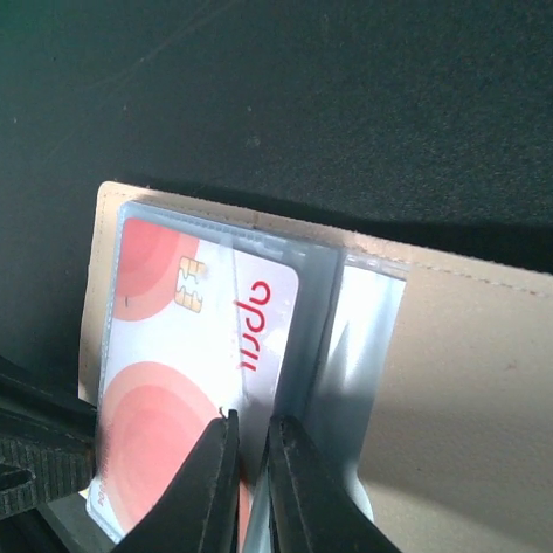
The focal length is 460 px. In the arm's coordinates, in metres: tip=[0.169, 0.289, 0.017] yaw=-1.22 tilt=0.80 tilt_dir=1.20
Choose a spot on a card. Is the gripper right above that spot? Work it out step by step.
Card: pixel (204, 309)
Going straight down, the gripper lands at: (255, 441)
Gap right in the picture ~ -0.010 m
Gap up in the picture ~ 0.027 m
Picture right, in the arm's axes = (cos(yaw), sin(yaw)) = (cos(-1.22), sin(-1.22)) = (0.344, -0.939)
Picture up, in the arm's axes = (-sin(yaw), cos(yaw)) = (0.939, 0.344)
Move = gap right * picture right + gap up * picture up = -0.010 * (0.344, -0.939) + 0.027 * (0.939, 0.344) = (0.022, 0.019) m
New position = tip + move = (0.169, 0.289) + (0.022, 0.019) = (0.191, 0.308) m
Length of the move = sqrt(0.022**2 + 0.019**2) = 0.029 m
Lined up (within 0.02 m)? 0.029 >= 0.02, so no
